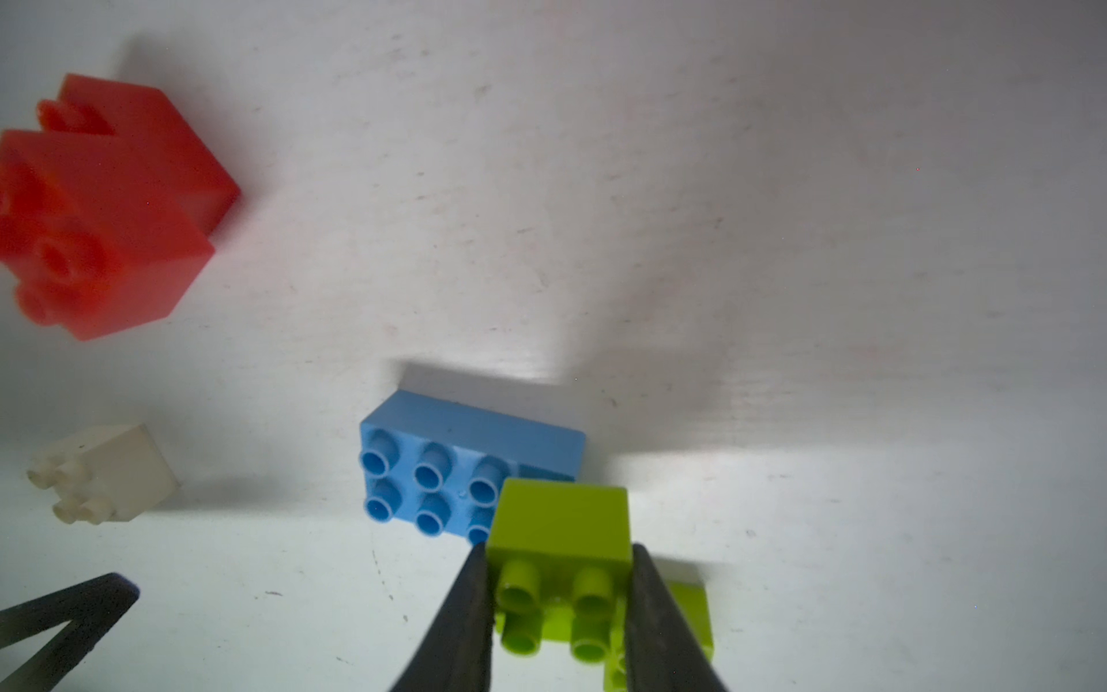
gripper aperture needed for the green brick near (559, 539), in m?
0.029
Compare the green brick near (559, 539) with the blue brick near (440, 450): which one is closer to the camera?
green brick
